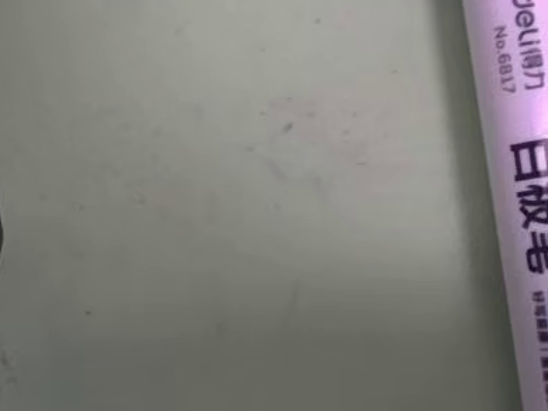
Q1. More than 30 cm between the camera and the surface at (82,310)? Answer yes or no.
A1. no

Q2. From this vantage point, how far off is the surface at (182,38)? Roughly is fine.
A2. About 15 cm.

Q3. If I drew a straight line from the surface at (396,363) to the surface at (420,126), how long would it be? Roughly is fine.
A3. Close to 4 cm.

Q4. Give me the depth of the surface at (149,19). Roughly is fine.
A4. It's roughly 15 cm from the lens.

Q5. Estimate the camera's range to the surface at (482,34). Roughly is fine.
A5. It's about 13 cm away.

Q6. Give the depth of the surface at (420,126) relative to the camera. Roughly is fine.
A6. Maybe 14 cm.

